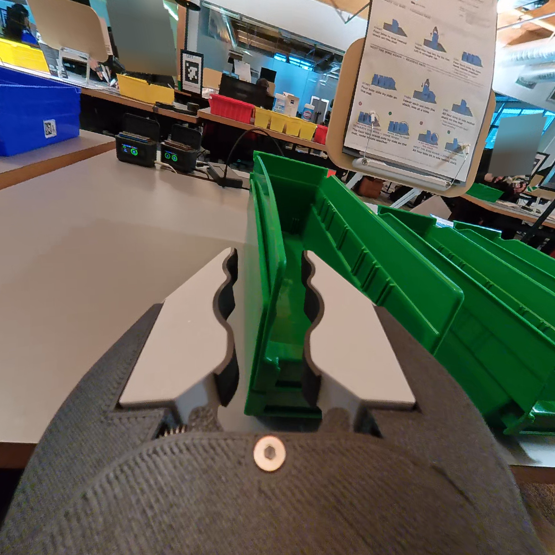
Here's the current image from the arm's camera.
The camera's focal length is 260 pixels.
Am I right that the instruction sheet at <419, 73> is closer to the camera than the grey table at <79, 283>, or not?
No.
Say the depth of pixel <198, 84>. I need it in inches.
92.1 in.
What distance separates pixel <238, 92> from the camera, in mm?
2450 mm.
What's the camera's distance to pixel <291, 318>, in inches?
10.0 in.
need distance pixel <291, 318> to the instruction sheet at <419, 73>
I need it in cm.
57.0 cm.
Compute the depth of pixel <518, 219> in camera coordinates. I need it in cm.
236.3 cm.
